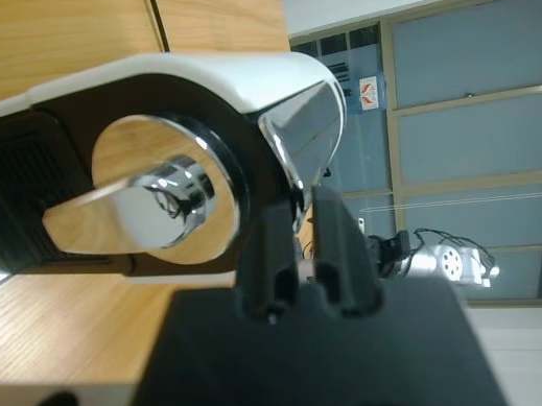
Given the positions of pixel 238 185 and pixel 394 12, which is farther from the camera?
pixel 394 12

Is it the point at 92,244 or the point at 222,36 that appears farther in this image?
the point at 222,36

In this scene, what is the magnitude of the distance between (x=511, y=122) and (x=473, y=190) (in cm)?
54.2

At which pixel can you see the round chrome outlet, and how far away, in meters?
(168, 195), 0.104 meters

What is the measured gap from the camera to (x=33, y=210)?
16.8 cm

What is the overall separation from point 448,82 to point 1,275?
8.282 ft

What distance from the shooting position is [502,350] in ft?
7.564

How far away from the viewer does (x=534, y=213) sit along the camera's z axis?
2241 millimetres

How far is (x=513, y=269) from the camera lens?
8.115ft

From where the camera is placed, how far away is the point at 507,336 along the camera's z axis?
237.6 cm

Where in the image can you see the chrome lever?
(305, 138)

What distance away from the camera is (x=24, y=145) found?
0.494ft

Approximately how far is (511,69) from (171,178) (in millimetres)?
2605

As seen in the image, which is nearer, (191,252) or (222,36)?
(191,252)

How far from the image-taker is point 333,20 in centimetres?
204.4

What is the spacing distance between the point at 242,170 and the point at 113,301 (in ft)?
0.808

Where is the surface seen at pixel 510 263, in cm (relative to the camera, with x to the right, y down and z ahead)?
(205.3, 51.7, 246.3)

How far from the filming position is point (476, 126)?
2150mm

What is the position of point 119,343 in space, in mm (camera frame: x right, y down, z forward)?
(-141, 132, 297)
